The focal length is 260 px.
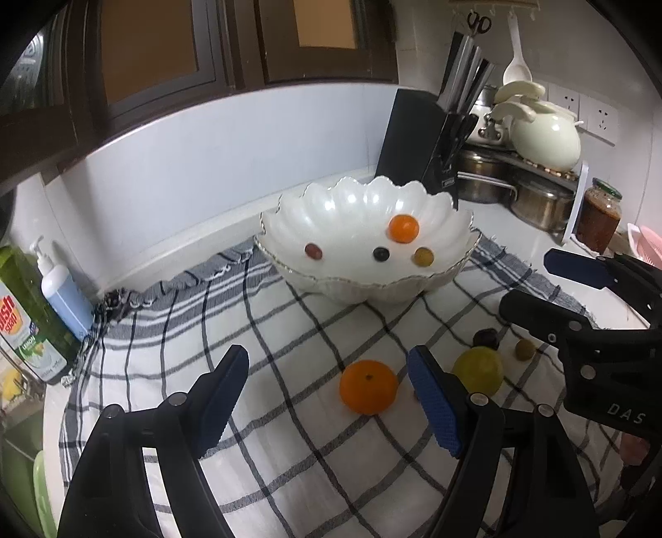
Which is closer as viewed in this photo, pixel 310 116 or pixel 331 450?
pixel 331 450

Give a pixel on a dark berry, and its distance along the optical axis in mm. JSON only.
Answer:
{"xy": [380, 253], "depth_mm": 325}

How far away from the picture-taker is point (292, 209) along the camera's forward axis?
1.244 feet

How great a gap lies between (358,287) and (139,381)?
0.887ft

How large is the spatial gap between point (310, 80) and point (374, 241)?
1.164 ft

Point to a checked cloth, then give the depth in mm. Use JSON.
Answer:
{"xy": [289, 447], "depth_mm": 171}

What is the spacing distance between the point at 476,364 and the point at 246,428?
0.196 m

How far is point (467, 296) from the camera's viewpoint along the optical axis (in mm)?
275

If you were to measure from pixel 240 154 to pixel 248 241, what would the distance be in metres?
0.143

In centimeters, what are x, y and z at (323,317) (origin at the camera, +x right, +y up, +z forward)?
(-0.5, -3.9, 27.6)

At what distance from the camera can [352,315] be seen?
27.4 centimetres

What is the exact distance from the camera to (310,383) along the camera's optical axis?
0.709ft

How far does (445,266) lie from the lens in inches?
11.14

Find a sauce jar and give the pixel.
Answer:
(599, 215)

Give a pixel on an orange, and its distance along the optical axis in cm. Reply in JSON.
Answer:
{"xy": [368, 387], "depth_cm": 17.5}

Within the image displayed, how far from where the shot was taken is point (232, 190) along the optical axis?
377 mm

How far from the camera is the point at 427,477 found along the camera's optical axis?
13.8 cm

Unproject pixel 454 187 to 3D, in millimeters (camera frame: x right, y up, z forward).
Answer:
(233, 173, 404)

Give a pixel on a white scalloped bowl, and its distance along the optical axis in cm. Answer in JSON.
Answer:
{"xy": [351, 203], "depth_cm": 41.6}

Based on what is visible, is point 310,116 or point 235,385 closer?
point 235,385

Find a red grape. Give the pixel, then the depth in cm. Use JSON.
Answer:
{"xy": [313, 251], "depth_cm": 34.2}

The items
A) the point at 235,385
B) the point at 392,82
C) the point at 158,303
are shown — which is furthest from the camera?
the point at 392,82

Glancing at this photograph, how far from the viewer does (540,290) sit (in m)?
0.259
